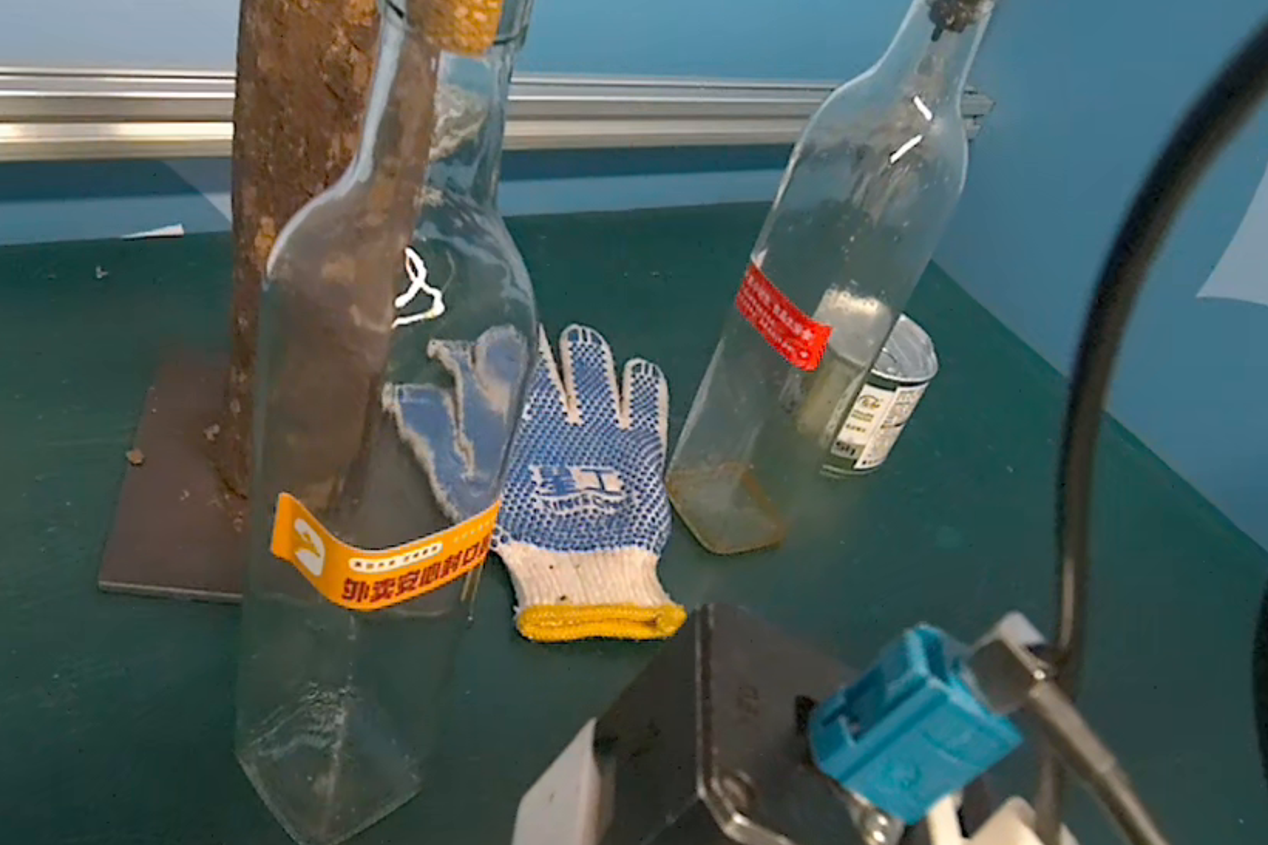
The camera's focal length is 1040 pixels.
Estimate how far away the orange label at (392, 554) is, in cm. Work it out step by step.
Actual size ≈ 5.4 cm
Edge pixels: (270, 548), (483, 560)
Apparent size = √((483 - 270)² + (560 - 548)²) = 213 px
Distance from the camera = focal length × actual size / apparent size = 1040 × 5.4 / 213 = 26.4 cm
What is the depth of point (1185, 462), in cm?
70.6
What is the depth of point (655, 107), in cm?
62.8
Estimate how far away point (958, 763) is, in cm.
10.5
